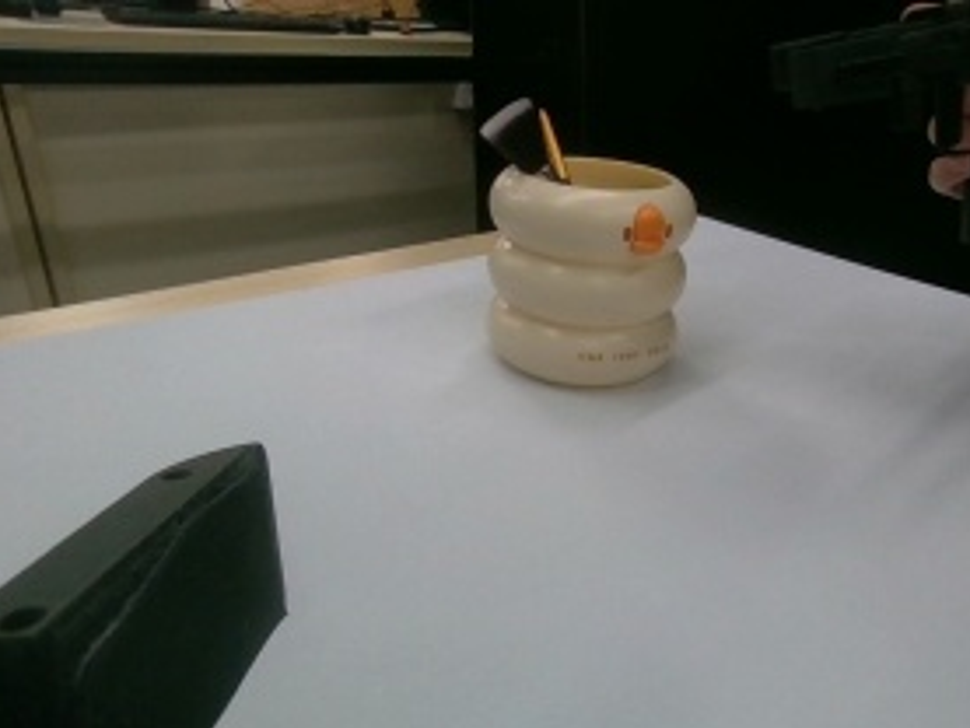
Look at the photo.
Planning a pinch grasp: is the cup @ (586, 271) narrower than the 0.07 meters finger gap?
Nope
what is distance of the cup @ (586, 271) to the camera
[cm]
35.4
